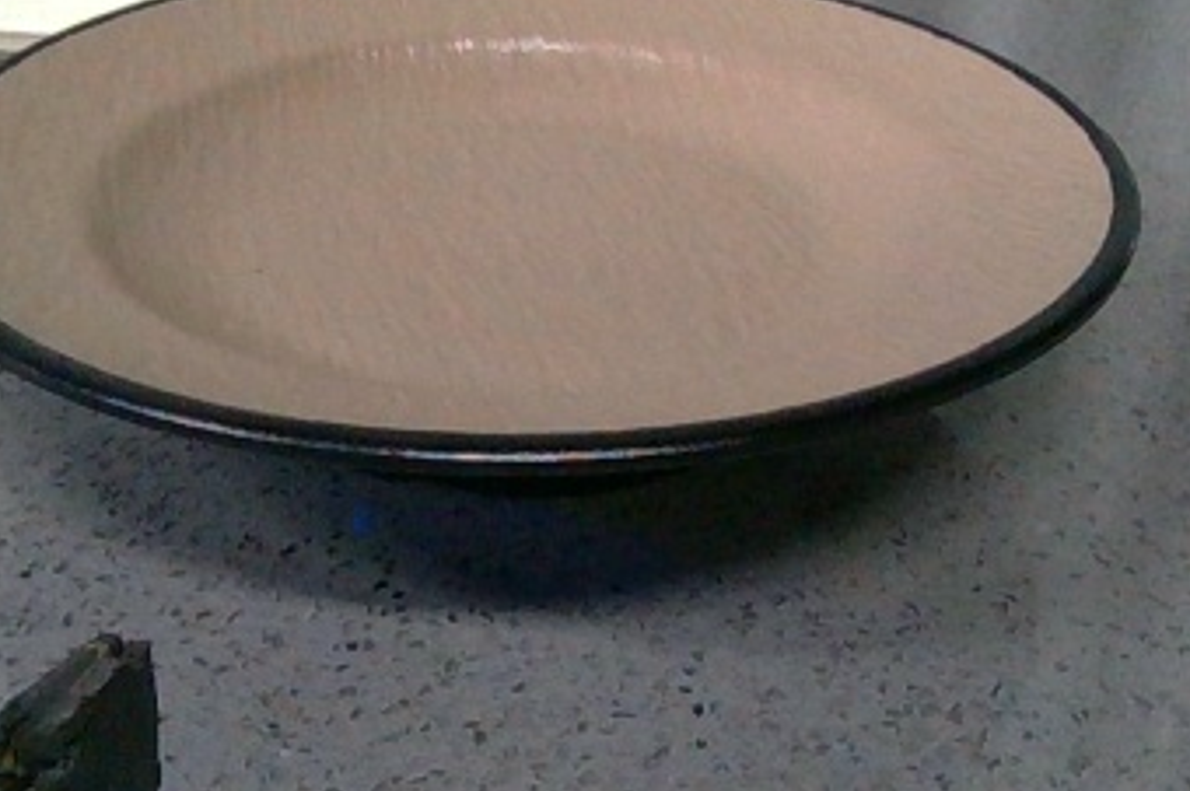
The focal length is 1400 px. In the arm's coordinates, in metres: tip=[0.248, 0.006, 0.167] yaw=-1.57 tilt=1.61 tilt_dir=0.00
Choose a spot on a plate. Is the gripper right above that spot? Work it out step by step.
Plate: at (512, 194)
Spot straight below the gripper: below the picture
Error right in the picture ≈ -0.023 m
Error up in the picture ≈ 0.209 m
Picture right, in the arm's axes = (cos(yaw), sin(yaw)) = (cos(-1.57), sin(-1.57)) = (0.001, -1.000)
Picture up, in the arm's axes = (-sin(yaw), cos(yaw)) = (1.000, 0.001)
Move = error right × picture right + error up × picture up = -0.023 × (0.001, -1.000) + 0.209 × (1.000, 0.001) = (0.209, 0.023) m
Target = tip + move = (0.248, 0.006) + (0.209, 0.023) = (0.457, 0.029) m
Distance to move = √(0.209² + 0.023²) = 0.210 m
Lined up (within 0.02 m)? 0.210 ≥ 0.02, so no
